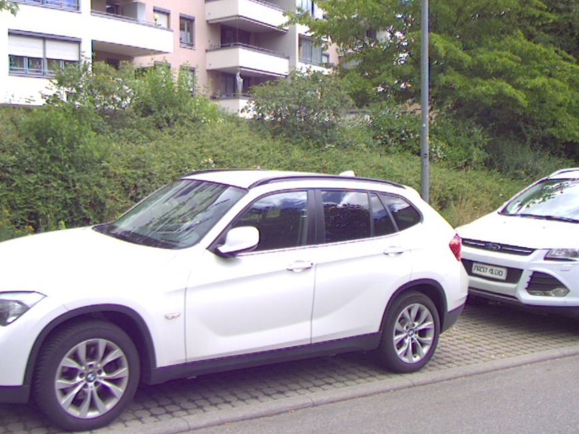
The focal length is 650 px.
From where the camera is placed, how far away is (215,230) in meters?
4.43

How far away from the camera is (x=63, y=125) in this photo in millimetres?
8506

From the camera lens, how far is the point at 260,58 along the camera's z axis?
3851cm

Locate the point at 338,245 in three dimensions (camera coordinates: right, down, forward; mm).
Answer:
(361, 206, 5105)

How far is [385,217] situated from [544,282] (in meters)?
2.28

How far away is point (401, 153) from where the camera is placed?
14.2 metres

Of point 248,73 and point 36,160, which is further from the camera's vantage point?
point 248,73

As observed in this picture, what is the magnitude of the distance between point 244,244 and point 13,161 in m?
4.86

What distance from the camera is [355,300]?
514cm

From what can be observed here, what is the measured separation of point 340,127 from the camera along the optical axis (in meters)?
12.9

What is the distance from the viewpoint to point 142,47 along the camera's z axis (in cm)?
3052

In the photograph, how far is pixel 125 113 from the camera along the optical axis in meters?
10.4

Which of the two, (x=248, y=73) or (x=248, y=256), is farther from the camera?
(x=248, y=73)

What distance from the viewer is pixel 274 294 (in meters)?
4.61

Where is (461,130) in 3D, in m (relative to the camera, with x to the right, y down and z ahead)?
(3.71, -1.83, 14.90)

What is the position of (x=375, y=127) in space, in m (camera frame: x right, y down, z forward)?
(1.81, -1.85, 14.34)

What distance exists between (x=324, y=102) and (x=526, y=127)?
775 centimetres

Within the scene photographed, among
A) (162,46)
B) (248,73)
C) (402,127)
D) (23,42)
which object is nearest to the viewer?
(402,127)

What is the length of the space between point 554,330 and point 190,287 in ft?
15.2

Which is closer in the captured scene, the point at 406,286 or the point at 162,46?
the point at 406,286

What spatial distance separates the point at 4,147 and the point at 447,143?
979 centimetres

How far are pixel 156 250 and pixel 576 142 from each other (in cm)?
1766

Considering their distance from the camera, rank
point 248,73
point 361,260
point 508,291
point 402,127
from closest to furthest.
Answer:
point 361,260 < point 508,291 < point 402,127 < point 248,73
